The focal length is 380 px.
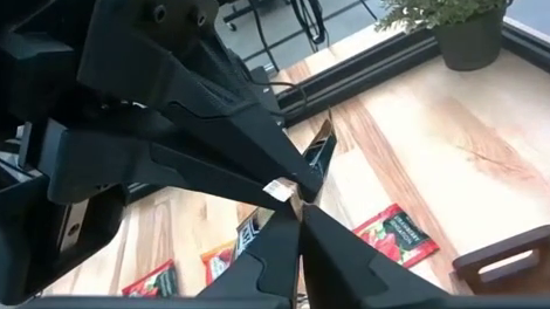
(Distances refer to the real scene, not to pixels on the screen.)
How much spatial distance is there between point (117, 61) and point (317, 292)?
8.0cm

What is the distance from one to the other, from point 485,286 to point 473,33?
298 millimetres

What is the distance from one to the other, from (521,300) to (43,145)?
126 millimetres

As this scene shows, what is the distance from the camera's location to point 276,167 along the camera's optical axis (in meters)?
0.12

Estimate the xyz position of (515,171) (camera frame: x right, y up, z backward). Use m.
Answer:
(0.228, -0.016, -0.367)

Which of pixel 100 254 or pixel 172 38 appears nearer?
pixel 172 38

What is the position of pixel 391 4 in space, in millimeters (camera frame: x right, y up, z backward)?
(132, 171, -436)

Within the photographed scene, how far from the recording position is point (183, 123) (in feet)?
0.37

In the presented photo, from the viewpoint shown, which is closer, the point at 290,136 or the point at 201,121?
the point at 201,121

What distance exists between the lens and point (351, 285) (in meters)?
0.06

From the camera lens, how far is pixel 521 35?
468mm

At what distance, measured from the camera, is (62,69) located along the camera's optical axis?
0.11 meters

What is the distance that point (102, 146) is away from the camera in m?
0.12

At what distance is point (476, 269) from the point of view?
0.866 feet

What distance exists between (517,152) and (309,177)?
1.133ft

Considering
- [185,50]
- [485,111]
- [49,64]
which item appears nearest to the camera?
[49,64]

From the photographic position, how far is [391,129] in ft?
1.56

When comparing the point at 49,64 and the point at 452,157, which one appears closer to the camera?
the point at 49,64

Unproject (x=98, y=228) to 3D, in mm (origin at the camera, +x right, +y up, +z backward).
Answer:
(-82, -35, -174)

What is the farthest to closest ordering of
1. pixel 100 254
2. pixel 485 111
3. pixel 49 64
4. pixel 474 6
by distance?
pixel 100 254, pixel 485 111, pixel 474 6, pixel 49 64

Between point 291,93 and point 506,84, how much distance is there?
284mm

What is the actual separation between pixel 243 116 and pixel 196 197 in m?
0.44

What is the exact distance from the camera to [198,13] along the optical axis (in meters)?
0.13
